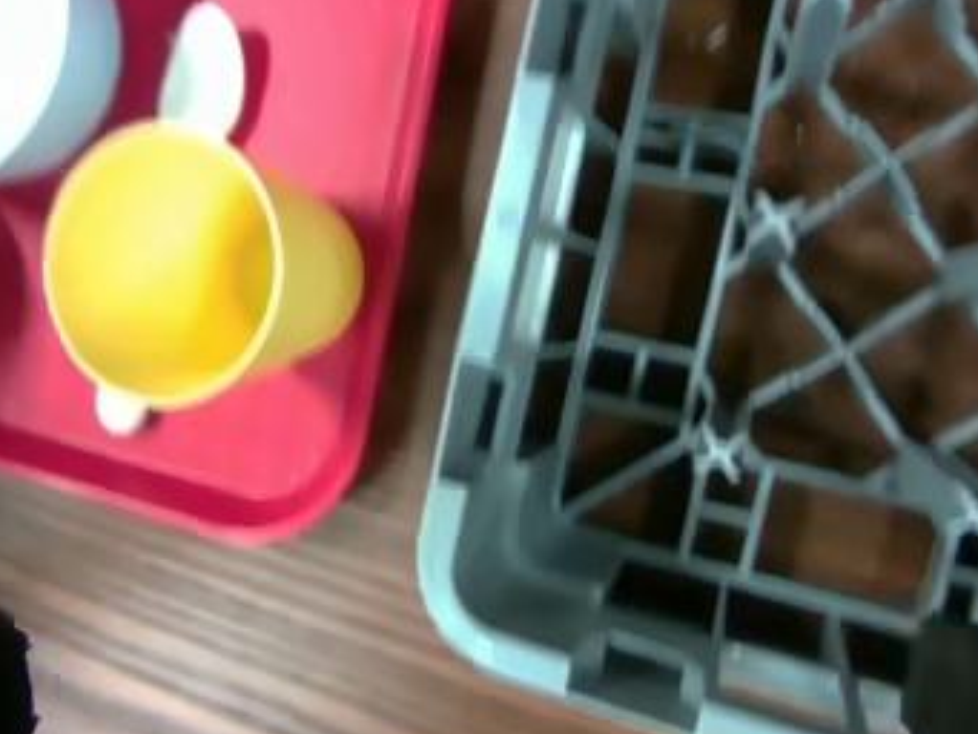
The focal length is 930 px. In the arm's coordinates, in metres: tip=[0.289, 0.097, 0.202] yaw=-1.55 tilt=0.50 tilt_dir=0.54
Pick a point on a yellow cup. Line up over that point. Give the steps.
Yellow cup: pixel (176, 259)
Where the gripper would land: (640, 428)
Offset right in the image ≈ -0.146 m
Offset up in the image ≈ 0.053 m
Image right, in the arm's axes = (cos(yaw), sin(yaw)) = (cos(-1.55), sin(-1.55)) = (0.021, -1.000)
Image up, in the arm's axes = (-sin(yaw), cos(yaw)) = (1.000, 0.021)
Move = offset right × image right + offset up × image up = -0.146 × (0.021, -1.000) + 0.053 × (1.000, 0.021) = (0.050, 0.147) m
New position = tip + move = (0.289, 0.097) + (0.050, 0.147) = (0.339, 0.244) m
Length of the move = √(0.050² + 0.147²) = 0.155 m
Lined up before the move (within 0.02 m)? 0.155 ≥ 0.02, so no
